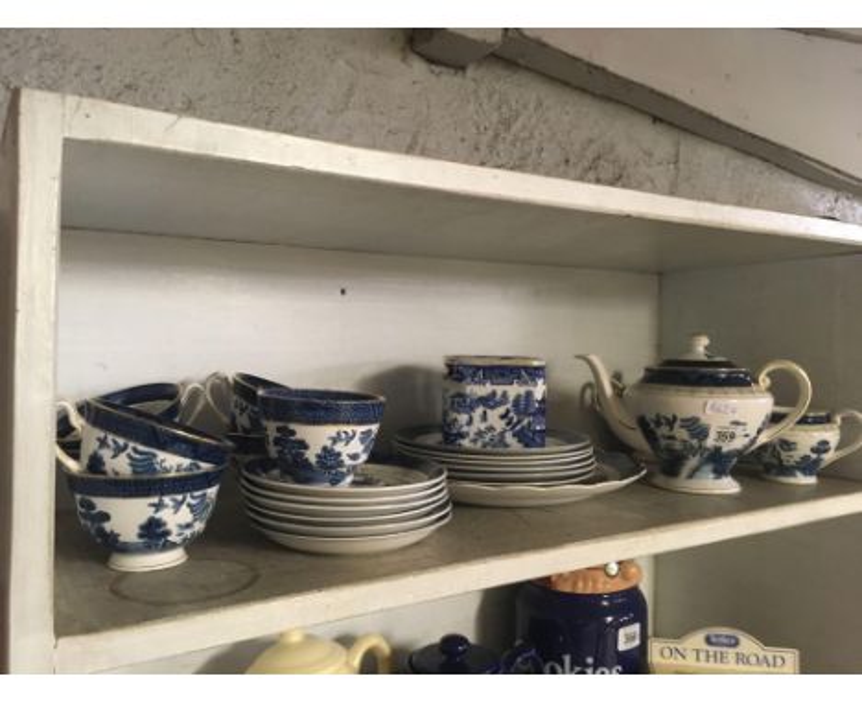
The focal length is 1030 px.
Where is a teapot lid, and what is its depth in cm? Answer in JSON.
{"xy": [698, 369], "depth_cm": 95.3}
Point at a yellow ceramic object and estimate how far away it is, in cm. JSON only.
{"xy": [319, 657], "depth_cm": 92.9}
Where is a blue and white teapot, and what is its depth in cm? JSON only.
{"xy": [697, 415], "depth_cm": 94.2}
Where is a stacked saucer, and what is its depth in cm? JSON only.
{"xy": [347, 507], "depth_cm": 76.9}
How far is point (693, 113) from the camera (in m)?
1.283
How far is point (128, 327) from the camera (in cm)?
92.2
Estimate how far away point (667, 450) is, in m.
0.967
